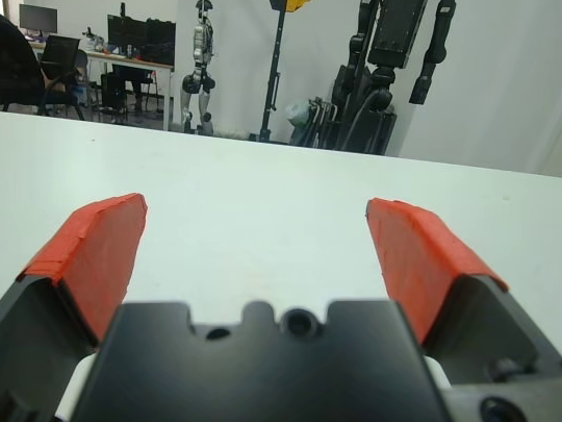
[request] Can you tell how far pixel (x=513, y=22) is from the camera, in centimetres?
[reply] 254.8 centimetres
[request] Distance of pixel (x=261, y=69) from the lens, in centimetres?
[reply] 313.4 centimetres
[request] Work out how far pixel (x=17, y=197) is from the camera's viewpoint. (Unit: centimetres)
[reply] 25.2 centimetres
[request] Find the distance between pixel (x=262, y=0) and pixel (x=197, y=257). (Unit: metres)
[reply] 3.321 metres
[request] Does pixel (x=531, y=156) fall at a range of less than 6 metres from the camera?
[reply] yep
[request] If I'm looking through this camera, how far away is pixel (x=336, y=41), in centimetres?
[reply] 308.6 centimetres
